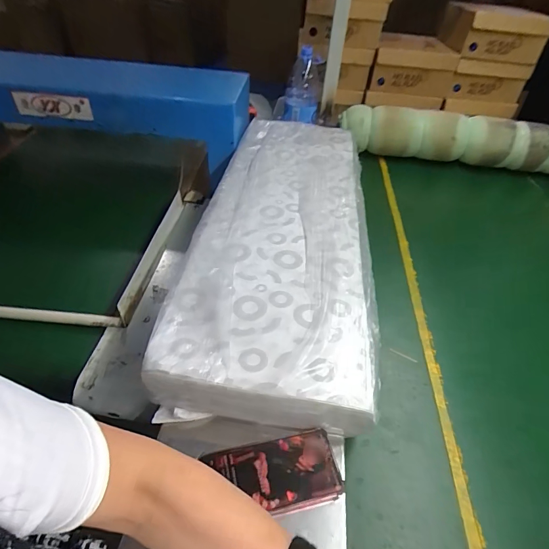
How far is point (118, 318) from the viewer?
67.0 cm

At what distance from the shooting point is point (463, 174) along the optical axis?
47.12 inches

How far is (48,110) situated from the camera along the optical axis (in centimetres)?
88.4

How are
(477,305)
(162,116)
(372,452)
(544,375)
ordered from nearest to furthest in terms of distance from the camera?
(372,452) < (544,375) < (477,305) < (162,116)

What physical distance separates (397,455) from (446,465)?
65 mm

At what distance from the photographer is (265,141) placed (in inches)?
38.16

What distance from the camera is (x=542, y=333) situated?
0.655 metres

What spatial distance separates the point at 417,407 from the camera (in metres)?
0.553

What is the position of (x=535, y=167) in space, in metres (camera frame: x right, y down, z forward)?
(0.821, -0.338, 1.175)

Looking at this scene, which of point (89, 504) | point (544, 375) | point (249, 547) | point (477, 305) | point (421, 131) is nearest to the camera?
point (89, 504)

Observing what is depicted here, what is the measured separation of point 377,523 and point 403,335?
30.1 cm

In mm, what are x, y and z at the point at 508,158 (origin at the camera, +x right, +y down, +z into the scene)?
(721, -357, 1151)

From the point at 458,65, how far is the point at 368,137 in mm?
382

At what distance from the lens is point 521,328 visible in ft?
2.175

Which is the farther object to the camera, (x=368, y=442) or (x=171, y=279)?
(x=171, y=279)

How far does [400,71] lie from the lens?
118.7cm

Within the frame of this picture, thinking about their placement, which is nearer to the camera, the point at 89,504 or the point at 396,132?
the point at 89,504

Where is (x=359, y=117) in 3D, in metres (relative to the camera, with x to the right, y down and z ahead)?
(0.256, -0.472, 1.129)

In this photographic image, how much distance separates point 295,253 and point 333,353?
211mm

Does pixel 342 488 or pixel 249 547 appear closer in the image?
pixel 249 547

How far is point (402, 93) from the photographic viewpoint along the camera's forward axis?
4.081 feet

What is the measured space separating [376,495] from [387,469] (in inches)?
1.49

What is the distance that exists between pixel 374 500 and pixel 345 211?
0.511 m
